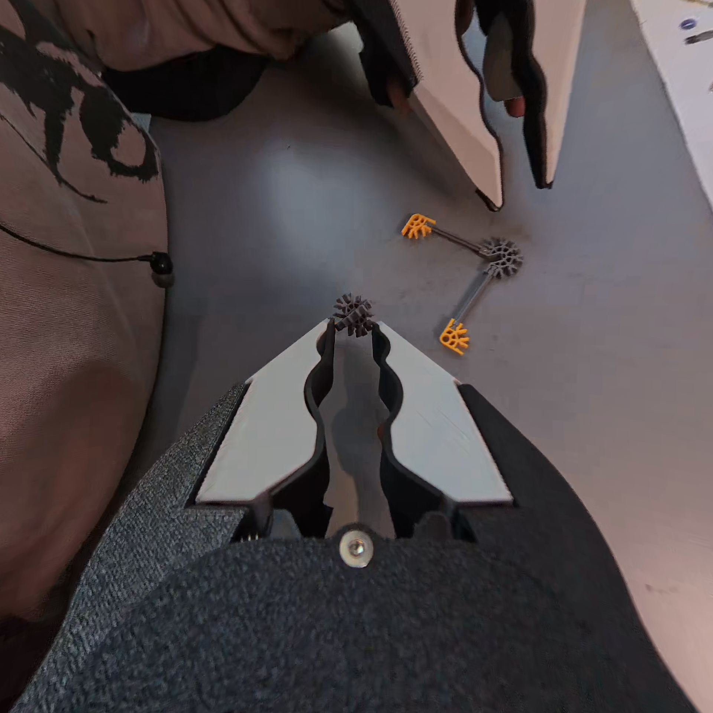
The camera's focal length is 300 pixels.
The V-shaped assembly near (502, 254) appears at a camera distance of 16 cm.
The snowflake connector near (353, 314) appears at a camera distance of 14 cm.
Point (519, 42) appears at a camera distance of 12 cm.
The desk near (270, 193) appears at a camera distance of 21 cm.
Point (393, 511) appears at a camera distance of 15 cm.
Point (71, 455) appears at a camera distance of 17 cm.
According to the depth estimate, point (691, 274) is 14 cm from the camera.
